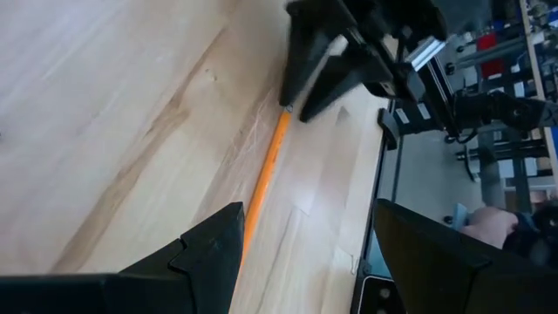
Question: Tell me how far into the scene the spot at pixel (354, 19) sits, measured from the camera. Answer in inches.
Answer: Roughly 7.7 in.

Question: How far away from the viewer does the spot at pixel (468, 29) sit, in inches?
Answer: Approximately 7.2 in.

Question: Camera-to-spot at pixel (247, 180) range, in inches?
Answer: The spot at pixel (247, 180) sits about 7.7 in away.

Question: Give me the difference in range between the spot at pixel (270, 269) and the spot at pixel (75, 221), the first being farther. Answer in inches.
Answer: Estimated 3.0 in.

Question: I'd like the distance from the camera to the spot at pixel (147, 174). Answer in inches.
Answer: Somewhere near 5.8 in.

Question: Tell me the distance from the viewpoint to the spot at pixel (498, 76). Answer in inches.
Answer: Roughly 144.4 in.

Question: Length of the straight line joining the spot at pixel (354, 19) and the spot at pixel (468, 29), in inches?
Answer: Approximately 2.9 in.

